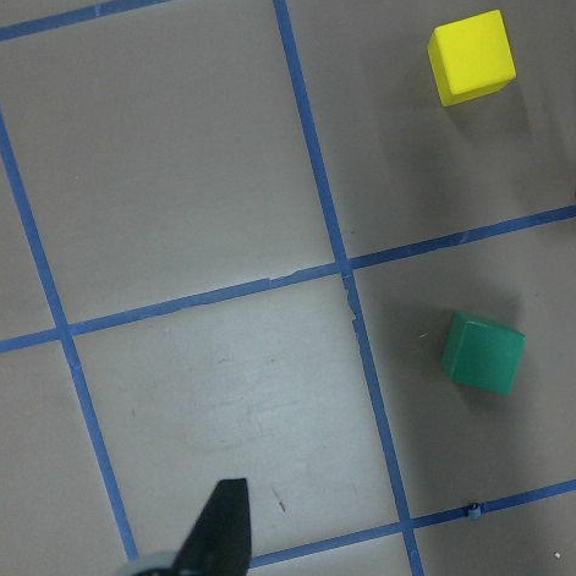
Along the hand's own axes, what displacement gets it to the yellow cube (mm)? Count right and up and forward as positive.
(55, 197, 274)
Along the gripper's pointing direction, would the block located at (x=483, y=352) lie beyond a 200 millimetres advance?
Yep.
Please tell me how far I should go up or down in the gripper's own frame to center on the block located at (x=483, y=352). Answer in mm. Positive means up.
-27
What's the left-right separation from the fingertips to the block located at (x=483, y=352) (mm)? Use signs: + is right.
70
